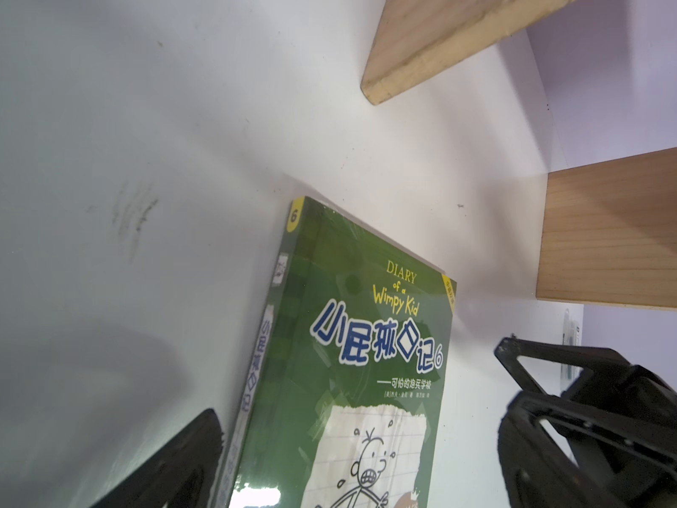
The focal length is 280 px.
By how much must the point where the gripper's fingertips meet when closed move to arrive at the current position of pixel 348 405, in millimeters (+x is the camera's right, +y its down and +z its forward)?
(-2, 19, 46)

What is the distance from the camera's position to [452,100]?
0.810 ft

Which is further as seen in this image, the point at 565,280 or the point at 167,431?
the point at 565,280

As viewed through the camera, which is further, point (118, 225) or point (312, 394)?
point (312, 394)

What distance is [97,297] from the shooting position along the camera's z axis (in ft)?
0.314

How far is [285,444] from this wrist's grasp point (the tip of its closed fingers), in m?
0.043

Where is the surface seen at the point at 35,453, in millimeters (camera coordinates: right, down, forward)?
(-85, 53, 86)

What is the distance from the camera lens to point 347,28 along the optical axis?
168mm

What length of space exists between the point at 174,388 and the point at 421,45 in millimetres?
178

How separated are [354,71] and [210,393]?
0.568ft

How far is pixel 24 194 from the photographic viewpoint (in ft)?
0.287

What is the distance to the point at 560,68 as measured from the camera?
0.423m

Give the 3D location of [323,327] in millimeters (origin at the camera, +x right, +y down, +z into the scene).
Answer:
(-6, 32, 132)

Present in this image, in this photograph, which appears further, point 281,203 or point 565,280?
point 565,280

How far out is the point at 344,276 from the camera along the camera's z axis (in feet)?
0.463

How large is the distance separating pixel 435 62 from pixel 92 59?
5.42 inches

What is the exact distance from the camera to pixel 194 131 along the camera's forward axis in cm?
11.5

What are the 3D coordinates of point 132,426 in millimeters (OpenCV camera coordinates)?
(-68, 54, 99)

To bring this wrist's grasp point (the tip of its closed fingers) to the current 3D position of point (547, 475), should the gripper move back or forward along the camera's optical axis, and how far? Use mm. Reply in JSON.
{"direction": "back", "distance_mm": 28}

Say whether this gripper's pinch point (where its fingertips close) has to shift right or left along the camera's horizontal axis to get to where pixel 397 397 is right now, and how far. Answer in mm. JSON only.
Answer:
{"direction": "right", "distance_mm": 28}

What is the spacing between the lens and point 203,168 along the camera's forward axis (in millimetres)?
117

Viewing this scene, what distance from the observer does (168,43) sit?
111 millimetres

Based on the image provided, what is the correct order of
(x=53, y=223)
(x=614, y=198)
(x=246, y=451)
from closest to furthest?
(x=53, y=223) < (x=246, y=451) < (x=614, y=198)

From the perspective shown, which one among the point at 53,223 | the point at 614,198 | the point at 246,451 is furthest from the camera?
the point at 614,198

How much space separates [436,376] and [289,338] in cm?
12.2

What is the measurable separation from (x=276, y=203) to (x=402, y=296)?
8.9 centimetres

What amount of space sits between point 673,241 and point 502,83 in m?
0.270
